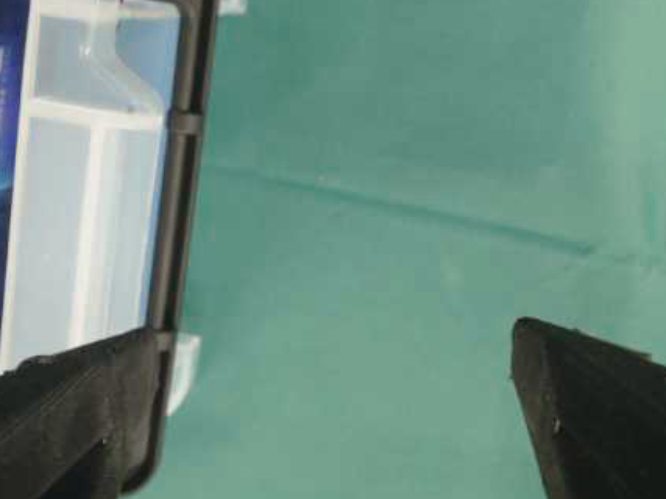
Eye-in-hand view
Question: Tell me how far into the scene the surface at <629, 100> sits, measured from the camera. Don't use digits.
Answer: Thirty-four centimetres

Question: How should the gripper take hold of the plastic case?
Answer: Grip it gently by its dark rim and keep it level, so that the clear plastic isn't squeezed and anything inside stays put.

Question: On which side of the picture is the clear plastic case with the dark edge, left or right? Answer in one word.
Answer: Left

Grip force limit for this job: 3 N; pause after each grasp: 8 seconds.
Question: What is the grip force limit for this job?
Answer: The grip force limit is 3 N.

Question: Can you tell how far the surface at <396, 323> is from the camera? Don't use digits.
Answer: Thirty-seven centimetres

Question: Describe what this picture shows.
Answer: A view from above of a green surface with a crease in it, a clear plastic case with a dark rim along one edge, and two dark gripper fingers near the bottom.

